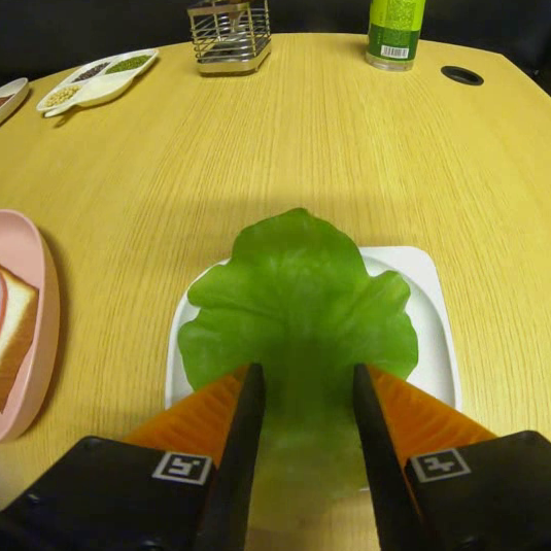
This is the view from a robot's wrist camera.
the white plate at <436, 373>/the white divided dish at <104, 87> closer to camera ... the white plate
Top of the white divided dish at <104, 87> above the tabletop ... 2.3 cm
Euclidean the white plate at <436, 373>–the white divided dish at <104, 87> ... 48.7 cm
